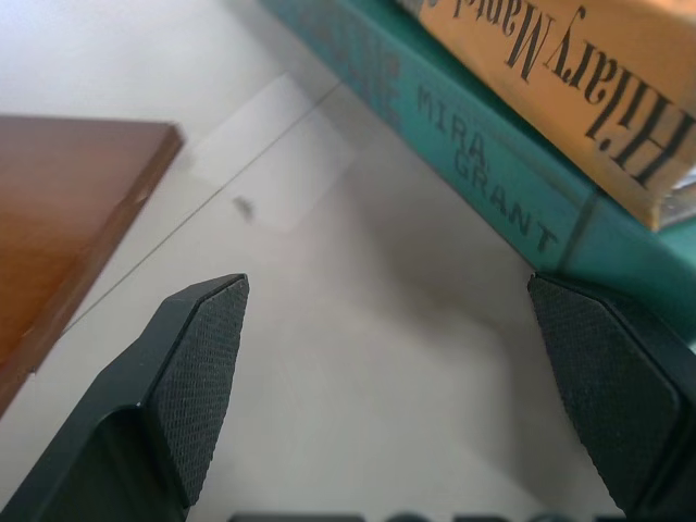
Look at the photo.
The camera sees pixel (276, 129) at a depth of 16 centimeters.
The distance between the camera and pixel (297, 488) comes out to 8 centimeters.
Pixel (431, 284) has a depth from the camera of 11 centimeters.
Relative to the camera, pixel (314, 290) sits at a depth of 11 centimeters.
The nearer to the camera, of pixel (629, 190) and pixel (331, 140), is pixel (629, 190).
Looking through the camera, pixel (556, 423) is about 9 centimeters away.
